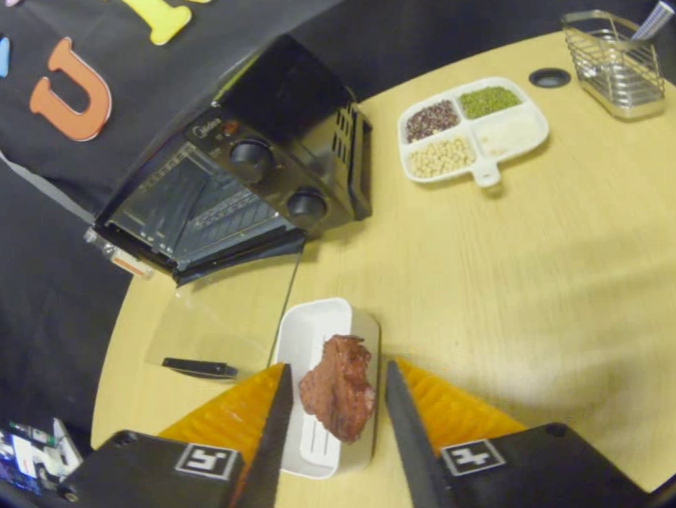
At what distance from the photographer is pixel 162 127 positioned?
23.36 inches

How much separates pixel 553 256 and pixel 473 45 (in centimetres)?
47.5

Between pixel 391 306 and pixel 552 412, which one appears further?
pixel 391 306

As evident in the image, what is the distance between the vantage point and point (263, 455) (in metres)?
0.078

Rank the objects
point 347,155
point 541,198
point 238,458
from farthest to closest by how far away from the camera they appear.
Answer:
point 347,155 → point 541,198 → point 238,458

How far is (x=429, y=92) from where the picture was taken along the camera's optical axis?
0.398 meters

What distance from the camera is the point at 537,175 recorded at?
0.786ft

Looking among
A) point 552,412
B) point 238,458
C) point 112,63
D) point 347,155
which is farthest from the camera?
point 112,63

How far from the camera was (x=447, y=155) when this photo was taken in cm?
29.5

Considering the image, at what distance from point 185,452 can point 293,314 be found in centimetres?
20.0

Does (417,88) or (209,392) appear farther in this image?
(417,88)

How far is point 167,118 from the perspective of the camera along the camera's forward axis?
0.574 meters

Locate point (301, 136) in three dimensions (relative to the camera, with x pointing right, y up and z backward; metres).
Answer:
(-0.034, 0.121, -0.272)

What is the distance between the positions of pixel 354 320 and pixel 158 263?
364 mm

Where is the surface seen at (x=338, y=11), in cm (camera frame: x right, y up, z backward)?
(-0.1, 45.9, -38.2)

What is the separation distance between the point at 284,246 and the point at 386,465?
0.269 m

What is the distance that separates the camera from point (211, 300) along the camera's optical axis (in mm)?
430

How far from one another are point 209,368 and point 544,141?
1.370 ft

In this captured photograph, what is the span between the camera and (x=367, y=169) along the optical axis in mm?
380

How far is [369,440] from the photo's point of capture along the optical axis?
0.196m

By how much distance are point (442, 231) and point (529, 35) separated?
1.638 ft

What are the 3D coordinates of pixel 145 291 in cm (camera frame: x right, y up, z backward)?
(-42.4, -9.9, -61.4)

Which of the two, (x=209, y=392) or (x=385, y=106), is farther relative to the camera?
(x=385, y=106)
